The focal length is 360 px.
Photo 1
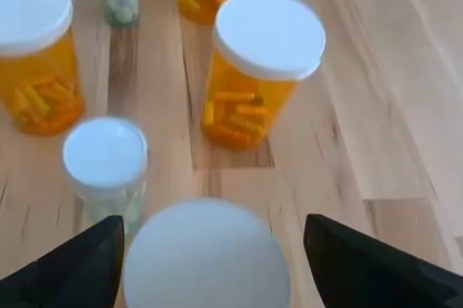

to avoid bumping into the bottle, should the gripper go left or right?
Right
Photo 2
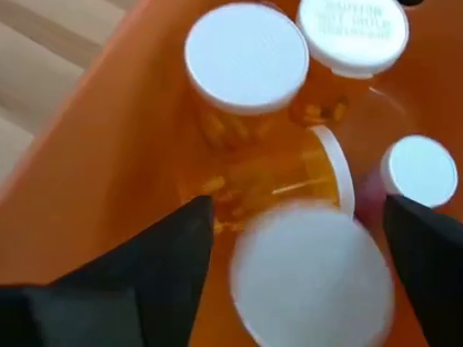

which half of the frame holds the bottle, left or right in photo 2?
Right
